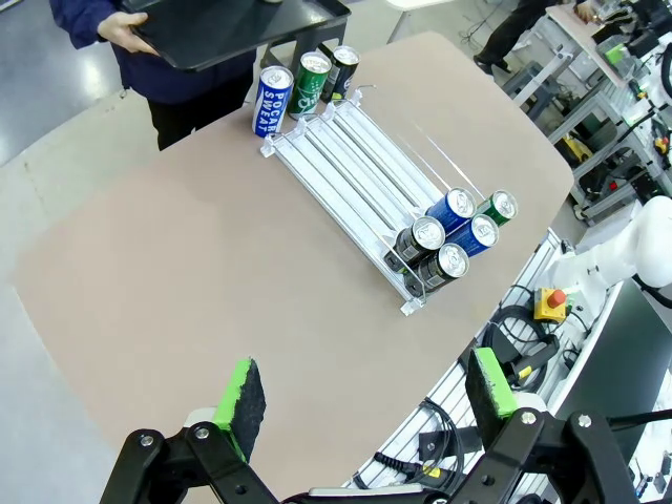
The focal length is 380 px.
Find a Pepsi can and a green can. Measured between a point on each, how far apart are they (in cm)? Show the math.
Pepsi can: pixel (456, 207), depth ~ 54.1 cm
Green can: pixel (500, 207), depth ~ 56.9 cm
Gap across the image ~ 8.6 cm
Depth gap = 56.9 - 54.1 = 2.8 cm
Total distance = sqrt(gap across the image**2 + depth gap**2) = sqrt(8.6**2 + 2.8**2) = 9.0 cm
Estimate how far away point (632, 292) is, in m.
0.94
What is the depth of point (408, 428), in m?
0.70
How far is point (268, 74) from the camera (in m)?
0.55
